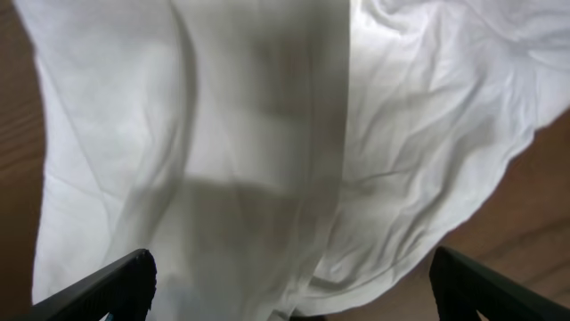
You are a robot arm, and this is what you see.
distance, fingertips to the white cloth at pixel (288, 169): 5 inches
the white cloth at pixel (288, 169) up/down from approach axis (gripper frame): 1 inch down
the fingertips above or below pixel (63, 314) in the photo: above
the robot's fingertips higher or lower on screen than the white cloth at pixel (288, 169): lower
